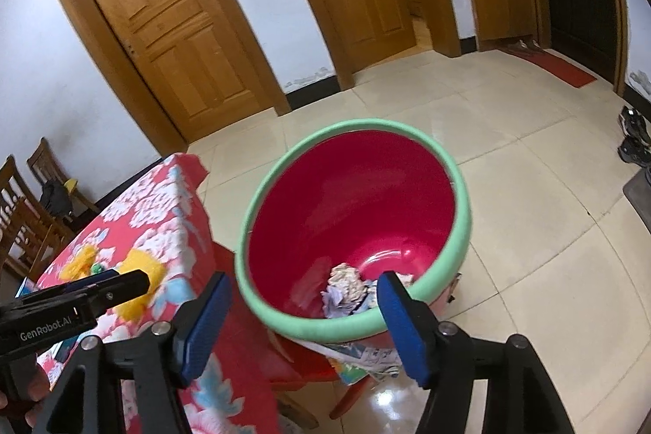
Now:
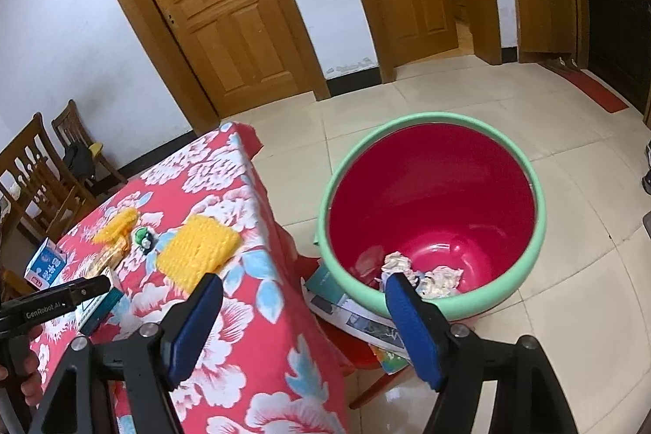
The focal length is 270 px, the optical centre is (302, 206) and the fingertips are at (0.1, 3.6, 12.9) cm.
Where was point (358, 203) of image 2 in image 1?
[286, 221]
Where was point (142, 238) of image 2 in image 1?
[96, 273]
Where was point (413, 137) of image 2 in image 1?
[334, 148]
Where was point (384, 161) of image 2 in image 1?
[308, 176]
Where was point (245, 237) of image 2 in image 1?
[169, 266]
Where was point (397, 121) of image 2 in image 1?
[316, 134]
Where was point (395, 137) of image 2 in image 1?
[314, 151]
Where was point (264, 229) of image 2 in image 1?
[189, 257]
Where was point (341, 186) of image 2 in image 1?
[262, 209]
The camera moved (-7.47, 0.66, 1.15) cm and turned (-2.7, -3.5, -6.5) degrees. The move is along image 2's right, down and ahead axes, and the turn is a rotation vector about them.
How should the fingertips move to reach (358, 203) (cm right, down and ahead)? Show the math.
In image 1: (286, 221)
Lens distortion: small
With the camera's turn undone = (286, 221) rotated by (2.7, 3.5, 6.5) degrees = (302, 207)
Shift in x = 302 − 358 = -56 px
Pixels from centre = 302 − 302 = 0 px
Depth = (focal length × move right − pixels from centre × move ahead) ÷ shift = (270 × (-7.47) − 0 × 1.15) ÷ (-56) = (-2016.9 − 0) ÷ (-56) = -2016.9 ÷ (-56) = 36.0 cm
Right of the camera = (x − centre x) × depth ÷ focal length = (358 − 302) × 36.0 ÷ 270 = 7.5 cm
Down from the camera = (y − centre y) × depth ÷ focal length = (203 − 206) × 36.0 ÷ 270 = -0.4 cm
From the fingertips = (right, down, depth) − fingertips = (7.5, -0.4, 36.0) − (0.1, 3.6, 12.9) = (7.4, -4.0, 23.1) cm
Between the fingers? no
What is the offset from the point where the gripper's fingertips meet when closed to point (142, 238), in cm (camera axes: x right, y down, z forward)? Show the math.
In image 1: (96, 273)
Lens distortion: too large to triangulate
Estimated depth ≈ 29.8 cm
Right of the camera ≈ -20.5 cm
Down from the camera ≈ 4.1 cm
From the fingertips = (right, down, depth) − fingertips = (-20.5, 4.1, 29.8) − (0.1, 3.6, 12.9) = (-20.6, 0.5, 16.9) cm
Between the fingers? no
